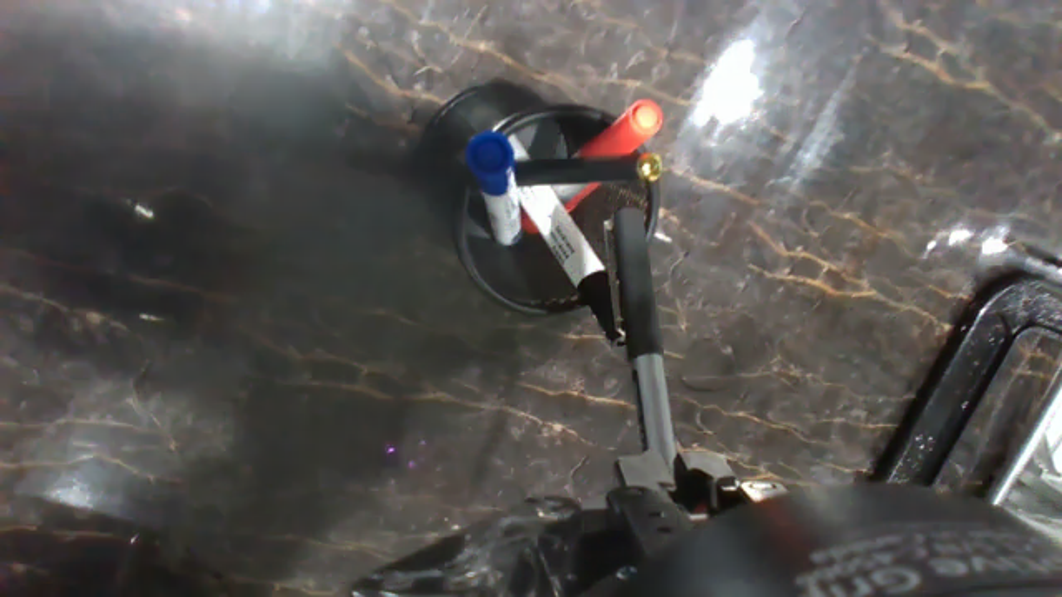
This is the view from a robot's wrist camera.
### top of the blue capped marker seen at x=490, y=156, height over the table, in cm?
13.2 cm

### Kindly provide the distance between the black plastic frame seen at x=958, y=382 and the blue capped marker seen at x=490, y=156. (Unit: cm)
45.7 cm

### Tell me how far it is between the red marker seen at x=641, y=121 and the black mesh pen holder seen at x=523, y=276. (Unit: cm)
11.0 cm

